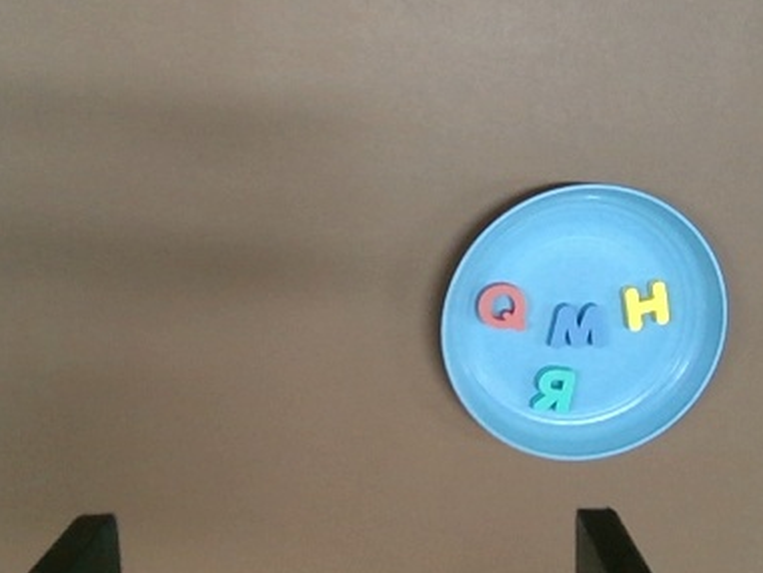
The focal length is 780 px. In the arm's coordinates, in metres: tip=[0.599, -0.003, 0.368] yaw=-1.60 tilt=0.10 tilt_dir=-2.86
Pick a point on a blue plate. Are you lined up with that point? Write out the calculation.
Blue plate: pixel (585, 301)
Going straight down, the gripper lands at: (362, 213)
Gap right in the picture ≈ 0.154 m
Gap up in the picture ≈ -0.064 m
Picture right, in the arm's axes = (cos(yaw), sin(yaw)) = (cos(-1.60), sin(-1.60)) = (-0.029, -1.000)
Picture up, in the arm's axes = (-sin(yaw), cos(yaw)) = (1.000, -0.029)
Move = gap right × picture right + gap up × picture up = 0.154 × (-0.029, -1.000) + (-0.064) × (1.000, -0.029) = (-0.068, -0.152) m
Target = tip + move = (0.599, -0.003) + (-0.068, -0.152) = (0.531, -0.155) m
Length of the move = √((-0.068)² + (-0.152)²) = 0.167 m
Lined up (within 0.02 m)? 0.167 ≥ 0.02, so no
